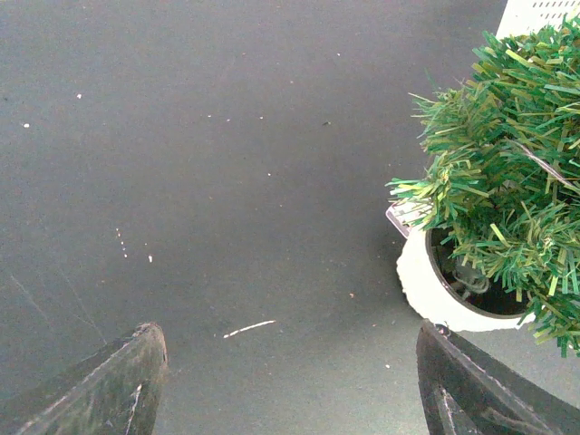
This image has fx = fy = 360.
* **camera-to-spot at x=190, y=351 distance:** 27.0cm
* **the spot at x=266, y=99–the spot at x=101, y=291 distance:** 25.9cm
* **range to the spot at x=349, y=331:** 29.3cm
* **the spot at x=273, y=225 depth:** 33.0cm
* **distance from camera to the spot at x=266, y=99:** 40.3cm
* **the spot at x=225, y=299 z-depth:** 29.2cm
* **the spot at x=416, y=90 distance to camera:** 44.3cm
